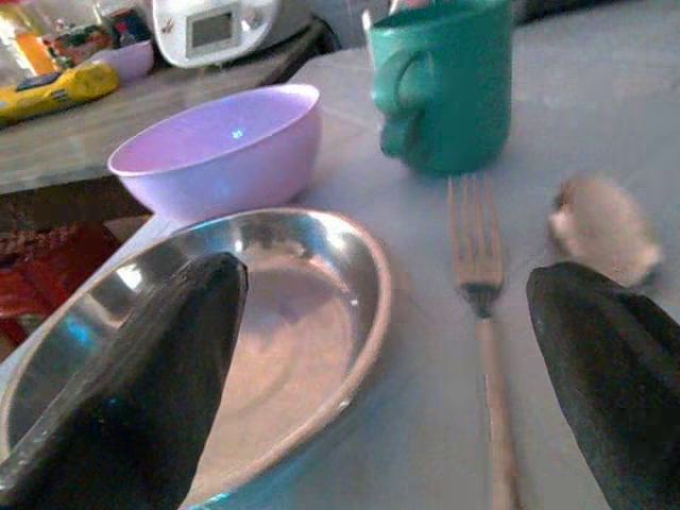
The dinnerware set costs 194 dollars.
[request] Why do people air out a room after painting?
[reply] Fresh air clears the paint fumes and helps the walls dry.
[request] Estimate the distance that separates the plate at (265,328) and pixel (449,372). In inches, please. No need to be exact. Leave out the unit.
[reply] 3
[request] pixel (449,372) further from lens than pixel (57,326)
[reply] no
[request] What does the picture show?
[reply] A gripper reaches over a table with a shiny metal dish, a purple bowl, a green mug, a fork and a spoon, with a cluttered counter behind.
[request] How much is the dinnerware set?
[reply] 194 dollars.
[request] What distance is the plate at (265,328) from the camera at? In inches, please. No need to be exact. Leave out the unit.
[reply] 8
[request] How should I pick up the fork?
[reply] Grip it across the middle of its handle, keeping clear of the tines.
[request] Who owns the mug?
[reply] I can't tell from the photo.
